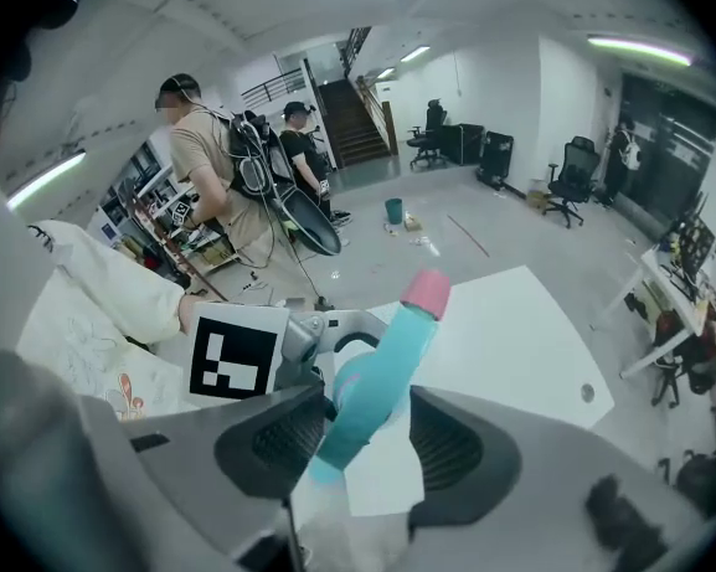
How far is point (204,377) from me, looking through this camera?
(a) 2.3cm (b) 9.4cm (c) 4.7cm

(b)

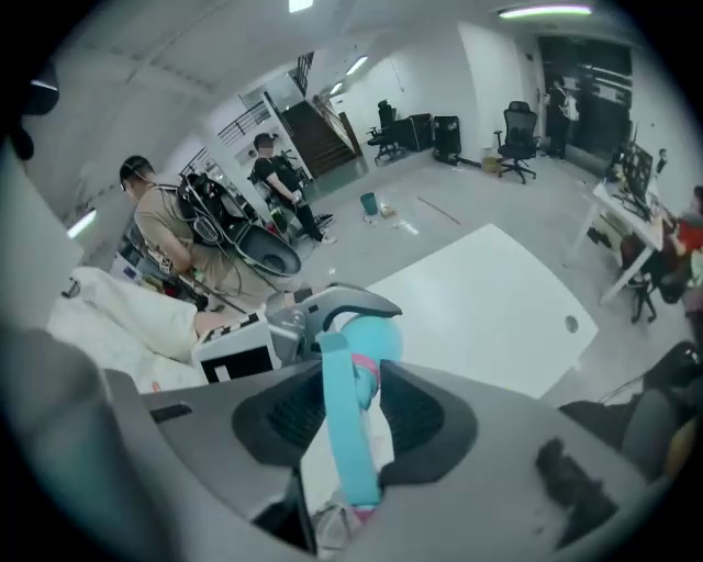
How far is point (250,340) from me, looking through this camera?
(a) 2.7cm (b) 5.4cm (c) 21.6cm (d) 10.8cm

(d)

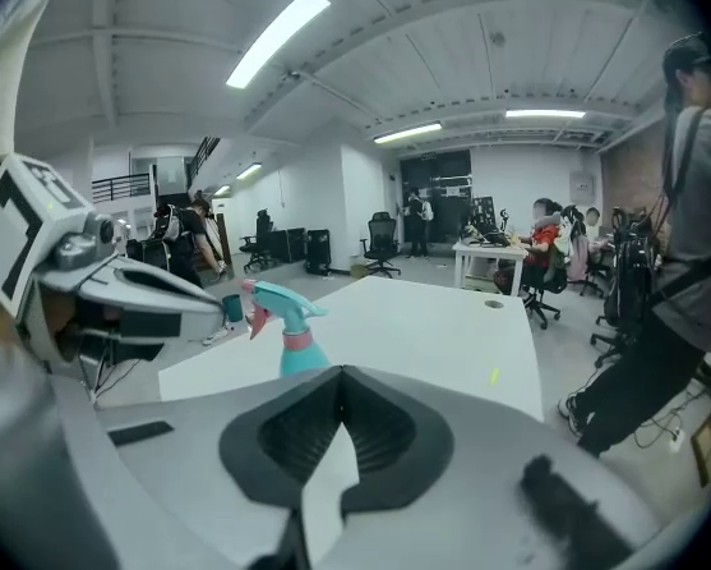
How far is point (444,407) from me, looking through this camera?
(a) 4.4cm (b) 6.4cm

(b)

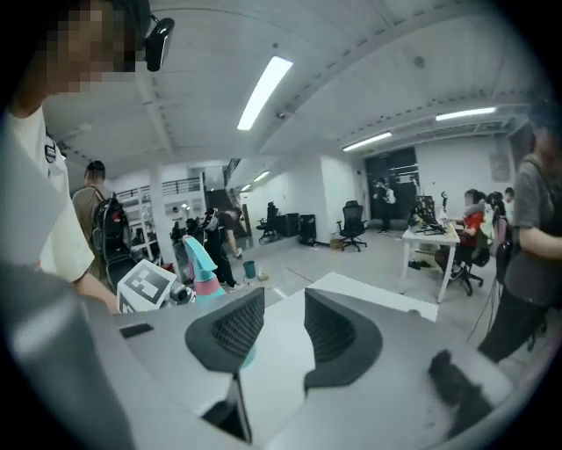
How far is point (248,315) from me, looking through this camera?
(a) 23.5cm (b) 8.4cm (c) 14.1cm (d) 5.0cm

(b)

